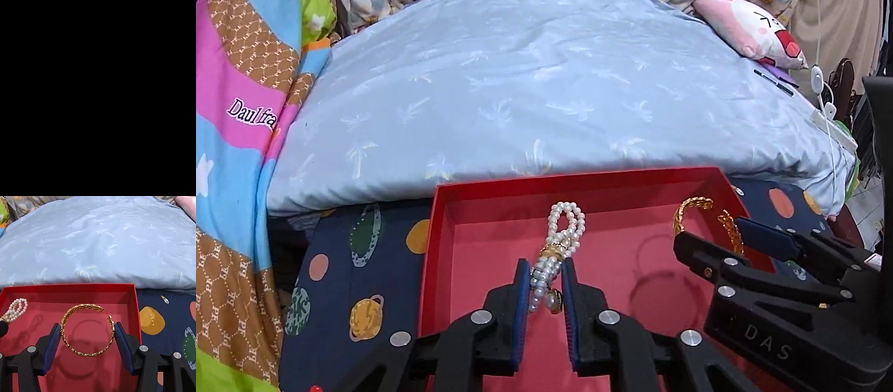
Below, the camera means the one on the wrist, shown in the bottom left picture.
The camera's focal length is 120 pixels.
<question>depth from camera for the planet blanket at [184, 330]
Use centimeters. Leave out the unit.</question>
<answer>15.6</answer>
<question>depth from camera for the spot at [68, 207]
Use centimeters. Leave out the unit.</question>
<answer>53.9</answer>
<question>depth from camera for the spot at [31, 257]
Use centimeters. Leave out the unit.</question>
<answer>25.3</answer>
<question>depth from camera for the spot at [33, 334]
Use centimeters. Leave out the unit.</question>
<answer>17.4</answer>
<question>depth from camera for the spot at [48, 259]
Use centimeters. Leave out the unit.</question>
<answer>23.7</answer>
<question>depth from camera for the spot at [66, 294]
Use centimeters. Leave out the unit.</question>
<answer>18.6</answer>
